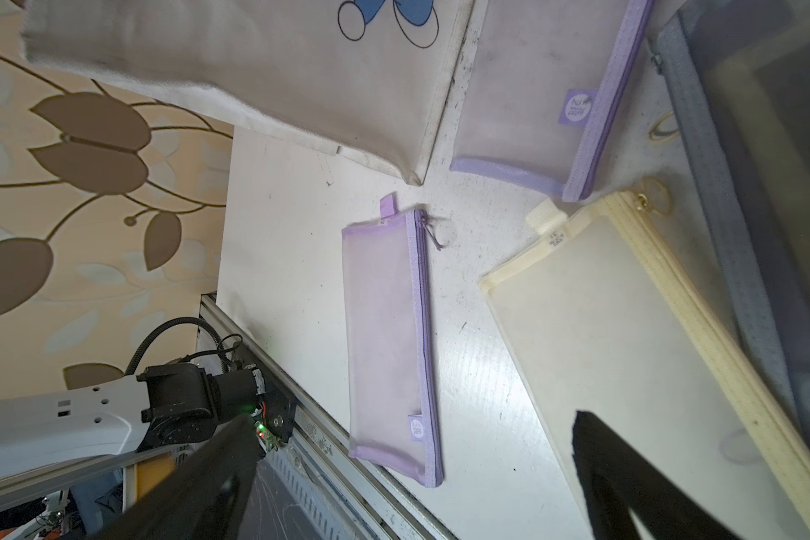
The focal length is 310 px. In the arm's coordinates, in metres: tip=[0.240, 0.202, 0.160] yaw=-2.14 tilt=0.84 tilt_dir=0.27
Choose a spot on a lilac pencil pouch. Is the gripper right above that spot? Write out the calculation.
Lilac pencil pouch: pixel (393, 434)
Going straight down, the gripper lands at: (554, 348)
Offset right in the image ≈ -0.151 m
Offset up in the image ≈ -0.099 m
Image right, in the arm's axes = (cos(yaw), sin(yaw)) = (cos(-2.14), sin(-2.14)) = (-0.539, -0.842)
Image up, in the arm's axes = (-sin(yaw), cos(yaw)) = (0.842, -0.539)
Move = offset right × image right + offset up × image up = -0.151 × (-0.539, -0.842) + (-0.099) × (0.842, -0.539) = (-0.002, 0.181) m
Goal = tip + move = (0.240, 0.202) + (-0.002, 0.181) = (0.238, 0.383) m
Distance to move = √((-0.002)² + 0.181²) = 0.181 m
Lined up (within 0.02 m)? 0.181 ≥ 0.02, so no
